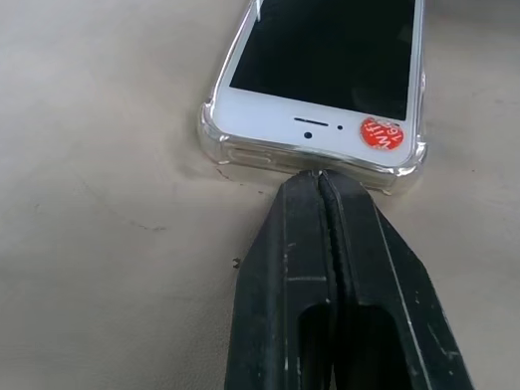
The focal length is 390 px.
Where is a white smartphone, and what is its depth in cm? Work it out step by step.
Location: (321, 76)
Edge pixels: (237, 36), (421, 48)
Apparent span = √((421 − 237)² + (48 − 36)²) = 184 px
True span ≈ 5.6 cm
Distance = focal length × true span ÷ apparent span = 390 × 5.6 ÷ 184 = 11.9 cm
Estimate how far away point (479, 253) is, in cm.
9.7
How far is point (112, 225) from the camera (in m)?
0.099
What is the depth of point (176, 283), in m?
0.092
